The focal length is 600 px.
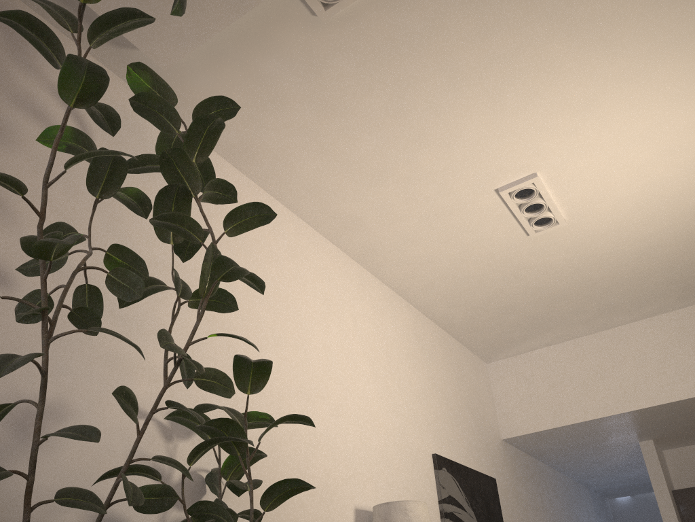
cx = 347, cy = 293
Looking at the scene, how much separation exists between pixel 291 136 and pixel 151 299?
1.27 metres

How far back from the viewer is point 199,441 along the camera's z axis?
2.61 metres

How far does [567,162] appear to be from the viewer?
3688 millimetres

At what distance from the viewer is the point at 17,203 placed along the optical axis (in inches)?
87.7

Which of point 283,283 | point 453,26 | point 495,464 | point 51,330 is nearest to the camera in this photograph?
point 51,330

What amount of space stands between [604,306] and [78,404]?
463 cm

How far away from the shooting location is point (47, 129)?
2056mm

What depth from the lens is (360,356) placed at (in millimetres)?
4090

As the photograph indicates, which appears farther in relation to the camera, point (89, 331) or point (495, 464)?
point (495, 464)

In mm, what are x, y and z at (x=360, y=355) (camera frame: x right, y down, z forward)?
(90, 420, 4099)

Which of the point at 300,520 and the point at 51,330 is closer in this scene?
the point at 51,330

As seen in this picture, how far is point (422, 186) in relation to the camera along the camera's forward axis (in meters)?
3.80

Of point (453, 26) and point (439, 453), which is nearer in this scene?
point (453, 26)

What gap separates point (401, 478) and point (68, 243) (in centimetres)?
320

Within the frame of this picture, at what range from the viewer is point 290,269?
3700 millimetres

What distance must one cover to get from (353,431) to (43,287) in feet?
8.37

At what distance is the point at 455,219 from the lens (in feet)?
13.6

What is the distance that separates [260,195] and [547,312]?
305 centimetres

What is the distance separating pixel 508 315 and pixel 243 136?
3131mm

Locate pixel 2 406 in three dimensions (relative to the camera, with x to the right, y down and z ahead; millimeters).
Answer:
(-817, 266, 1423)

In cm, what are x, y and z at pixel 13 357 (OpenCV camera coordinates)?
(-70, 13, 126)

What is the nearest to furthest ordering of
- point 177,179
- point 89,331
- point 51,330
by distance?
point 51,330
point 89,331
point 177,179

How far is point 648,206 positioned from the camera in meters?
4.14
